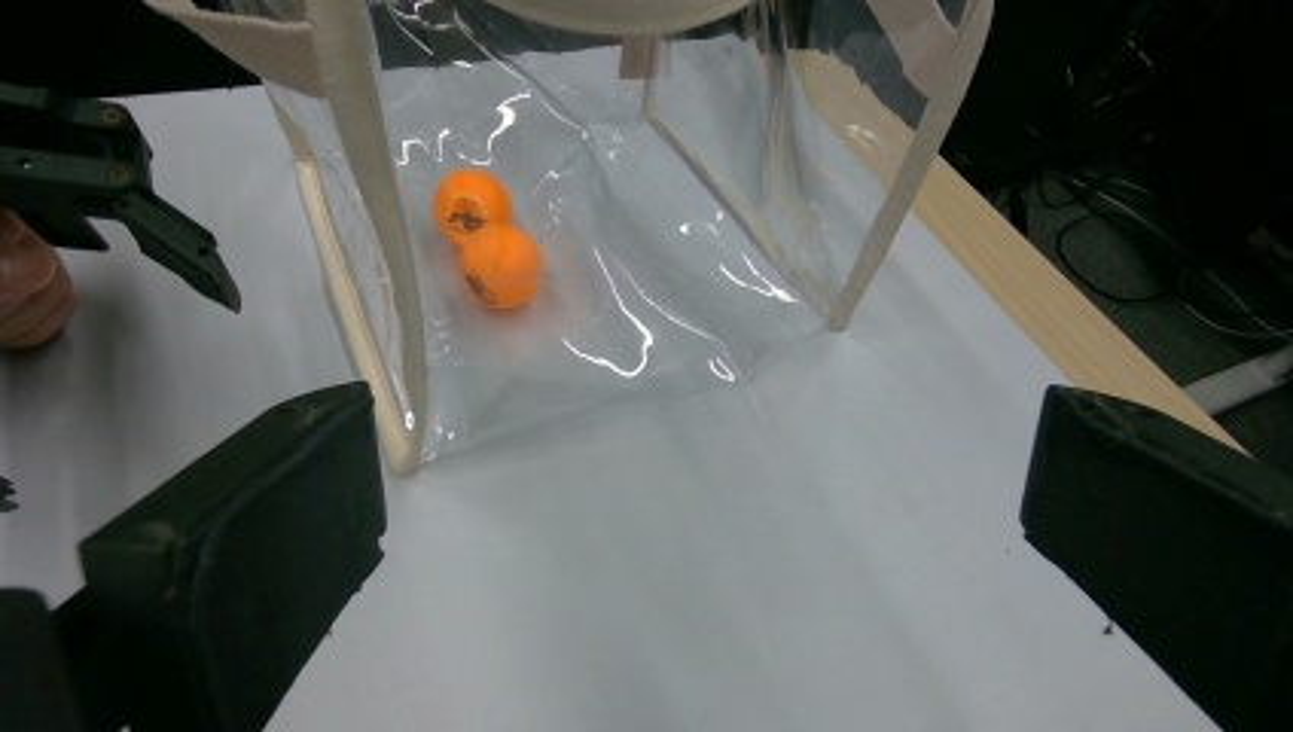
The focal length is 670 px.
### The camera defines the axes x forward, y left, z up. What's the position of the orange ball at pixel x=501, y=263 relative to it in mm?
[317, 69, 48]

